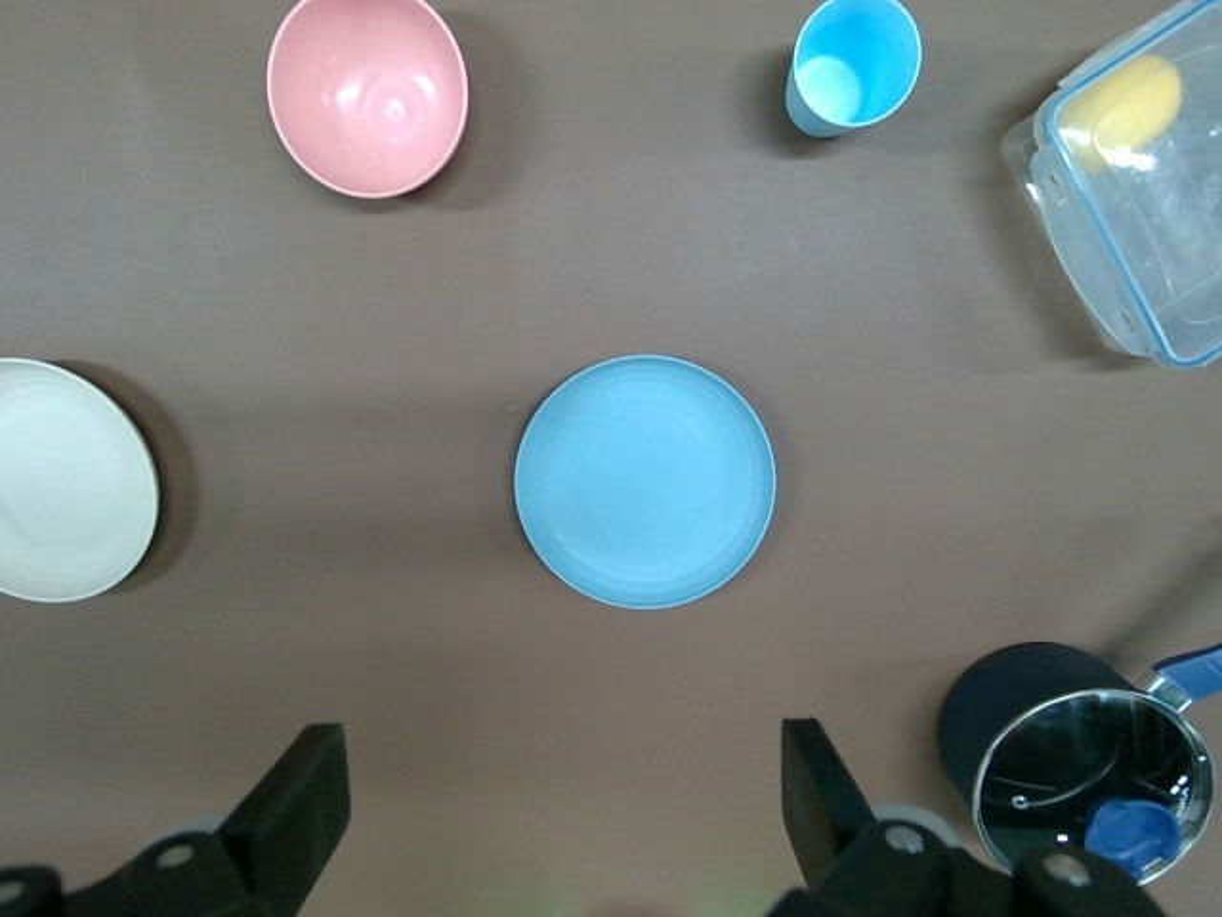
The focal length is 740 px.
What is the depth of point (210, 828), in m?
0.66
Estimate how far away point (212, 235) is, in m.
0.56
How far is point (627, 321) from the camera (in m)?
0.56
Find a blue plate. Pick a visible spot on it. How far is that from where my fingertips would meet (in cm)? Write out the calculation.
Where the fingertips would meet: pixel (566, 730), depth ≈ 16.4 cm
Blue plate: pixel (646, 469), depth ≈ 57.9 cm
Ahead = object depth - fingertip depth = 57.9 - 16.4 = 41.5 cm
Right of the fingertips ≈ 3.5 cm
Down from the fingertips ≈ -5.4 cm
Total distance = sqrt(ahead^2 + right^2 + down^2) = sqrt(41.5^2 + 3.5^2 + (-5.4)^2) = 42.0 cm
